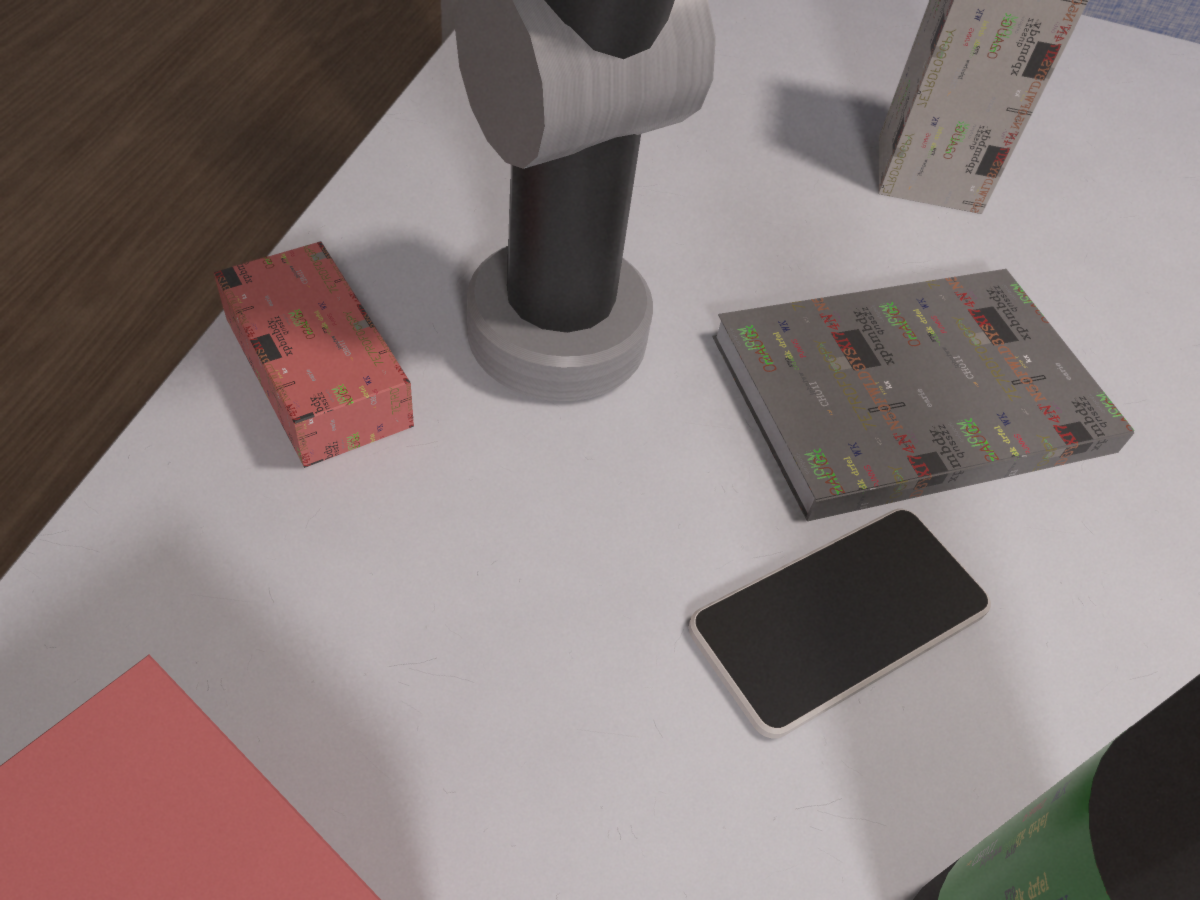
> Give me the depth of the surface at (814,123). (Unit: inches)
28.9 inches
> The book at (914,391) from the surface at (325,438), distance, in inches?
12.4 inches
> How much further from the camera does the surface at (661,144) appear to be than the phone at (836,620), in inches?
9.1 inches
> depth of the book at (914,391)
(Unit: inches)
21.6 inches
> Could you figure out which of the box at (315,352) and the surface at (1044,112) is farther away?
the surface at (1044,112)
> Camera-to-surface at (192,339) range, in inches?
69.2 inches
